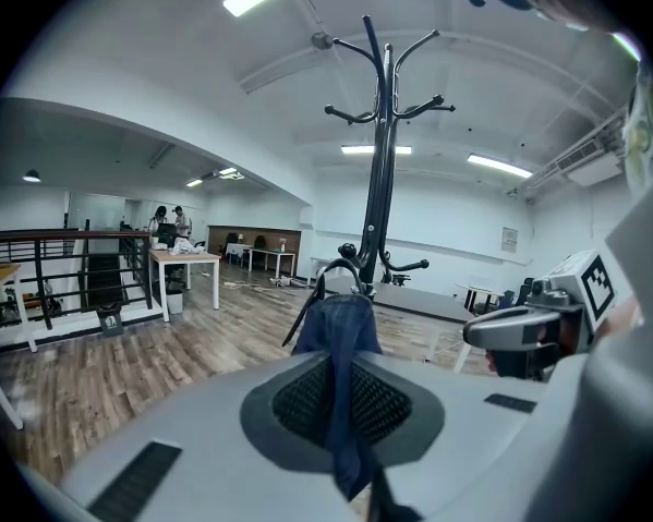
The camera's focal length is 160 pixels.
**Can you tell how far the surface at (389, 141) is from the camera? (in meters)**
0.285 meters

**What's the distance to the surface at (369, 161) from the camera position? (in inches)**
128.5 inches

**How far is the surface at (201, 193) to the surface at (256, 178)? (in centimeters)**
410.0 centimeters

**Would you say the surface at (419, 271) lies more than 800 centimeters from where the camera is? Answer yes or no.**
no

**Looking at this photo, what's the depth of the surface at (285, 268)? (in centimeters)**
458.5 centimeters

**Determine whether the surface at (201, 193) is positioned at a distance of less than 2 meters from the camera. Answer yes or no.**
no

